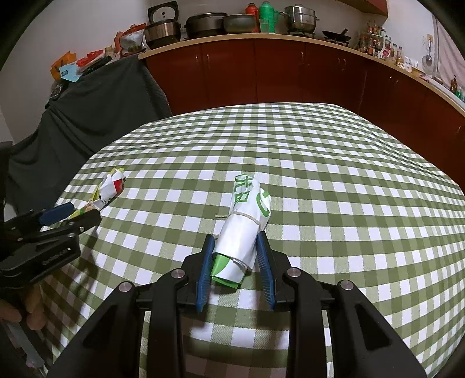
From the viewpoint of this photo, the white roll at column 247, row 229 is 0.116m away.
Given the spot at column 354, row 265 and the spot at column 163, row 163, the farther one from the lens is the spot at column 163, row 163.
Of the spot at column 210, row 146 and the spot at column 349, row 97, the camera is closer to the spot at column 210, row 146.
